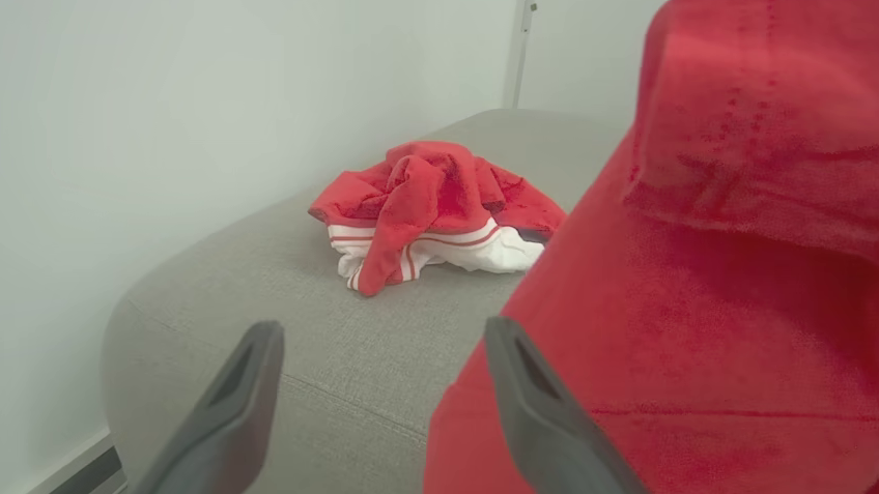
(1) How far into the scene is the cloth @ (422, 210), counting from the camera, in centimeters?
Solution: 40.7 centimeters
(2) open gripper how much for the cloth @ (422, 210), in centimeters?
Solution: 10.2 centimeters
